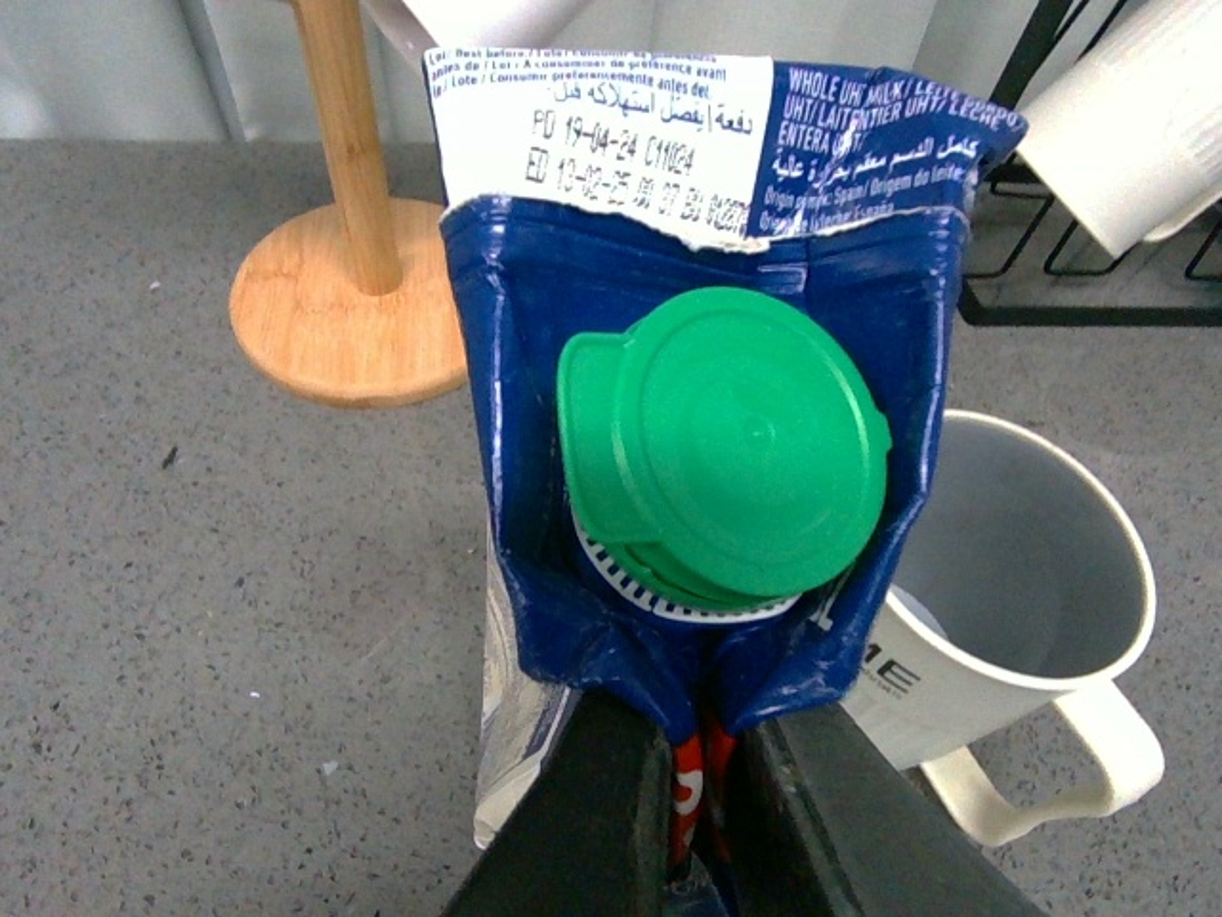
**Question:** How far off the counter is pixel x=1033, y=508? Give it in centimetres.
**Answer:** about 8.2cm

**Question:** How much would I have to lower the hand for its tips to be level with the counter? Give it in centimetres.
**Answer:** about 15.8cm

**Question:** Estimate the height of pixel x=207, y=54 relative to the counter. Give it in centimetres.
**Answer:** about 4.9cm

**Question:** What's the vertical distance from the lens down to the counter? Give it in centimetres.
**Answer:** about 24.9cm

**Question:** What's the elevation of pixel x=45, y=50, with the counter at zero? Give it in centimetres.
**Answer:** about 4.8cm

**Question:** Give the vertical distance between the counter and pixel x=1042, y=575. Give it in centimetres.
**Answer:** about 7.0cm

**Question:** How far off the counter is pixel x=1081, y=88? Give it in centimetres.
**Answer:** about 11.2cm

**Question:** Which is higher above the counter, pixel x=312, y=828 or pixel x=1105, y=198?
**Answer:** pixel x=1105, y=198

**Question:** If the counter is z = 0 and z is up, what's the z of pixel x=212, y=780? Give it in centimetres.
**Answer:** about 0.0cm

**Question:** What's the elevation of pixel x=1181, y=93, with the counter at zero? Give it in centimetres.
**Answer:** about 12.5cm

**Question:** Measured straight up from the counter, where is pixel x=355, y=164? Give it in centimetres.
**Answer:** about 7.7cm

